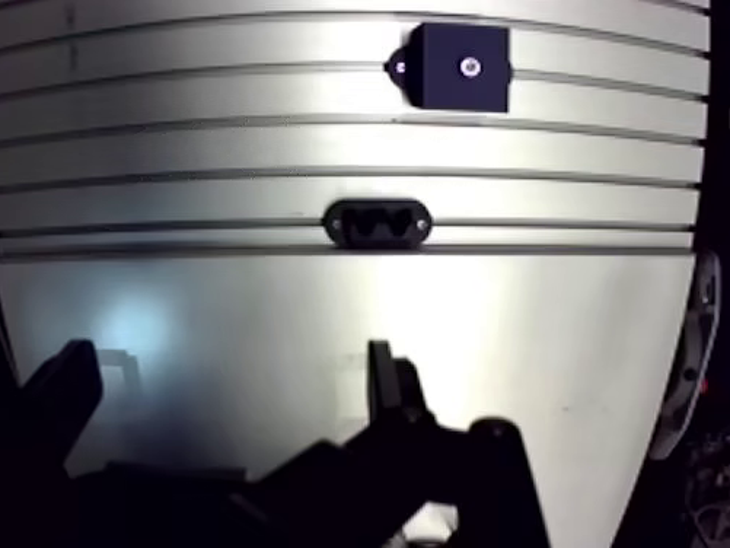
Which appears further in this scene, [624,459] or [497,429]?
[624,459]

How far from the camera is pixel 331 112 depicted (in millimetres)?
508

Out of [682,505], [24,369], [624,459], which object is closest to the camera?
[24,369]

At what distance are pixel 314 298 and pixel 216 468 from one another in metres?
0.246

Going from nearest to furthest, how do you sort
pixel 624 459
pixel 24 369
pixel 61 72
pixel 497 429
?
pixel 497 429
pixel 61 72
pixel 24 369
pixel 624 459

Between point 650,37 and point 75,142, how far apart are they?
0.603m

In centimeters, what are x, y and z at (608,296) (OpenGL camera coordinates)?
(26.8, -2.3, -57.4)

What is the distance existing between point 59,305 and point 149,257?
125 millimetres

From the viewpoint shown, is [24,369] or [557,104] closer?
[557,104]

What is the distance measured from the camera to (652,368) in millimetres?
607

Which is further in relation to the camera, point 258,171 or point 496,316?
point 496,316

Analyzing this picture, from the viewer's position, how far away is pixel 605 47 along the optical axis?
0.497m

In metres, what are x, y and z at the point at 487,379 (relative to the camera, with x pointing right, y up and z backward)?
(0.135, -0.115, -0.599)

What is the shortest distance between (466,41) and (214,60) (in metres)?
0.230

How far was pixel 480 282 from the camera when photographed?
1.839 ft

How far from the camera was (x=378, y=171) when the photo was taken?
0.533 metres

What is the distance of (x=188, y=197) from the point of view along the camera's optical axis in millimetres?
525

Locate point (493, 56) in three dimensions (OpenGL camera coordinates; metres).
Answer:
(0.108, 0.181, -0.432)

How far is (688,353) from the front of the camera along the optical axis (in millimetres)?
598

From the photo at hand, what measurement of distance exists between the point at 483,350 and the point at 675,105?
13.58 inches

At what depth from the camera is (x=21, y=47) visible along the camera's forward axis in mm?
461

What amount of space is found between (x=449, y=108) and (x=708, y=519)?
2.036 m

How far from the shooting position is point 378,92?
0.503 metres
